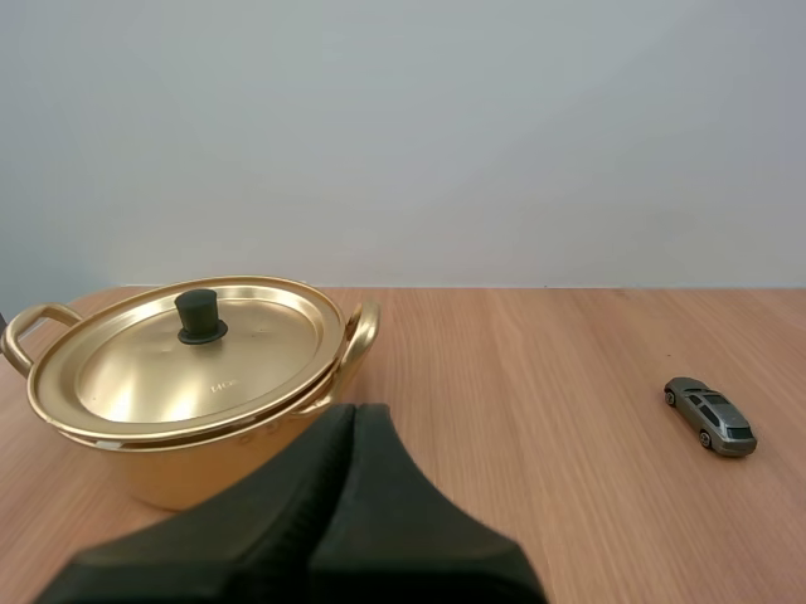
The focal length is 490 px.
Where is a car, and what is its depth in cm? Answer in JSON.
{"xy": [723, 428], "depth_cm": 29.6}
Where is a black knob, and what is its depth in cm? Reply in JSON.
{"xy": [197, 305], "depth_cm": 27.0}
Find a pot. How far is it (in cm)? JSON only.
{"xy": [192, 380], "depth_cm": 25.0}
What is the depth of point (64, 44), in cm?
40.0
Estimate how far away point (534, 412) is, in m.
0.338
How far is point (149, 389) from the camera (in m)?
0.246
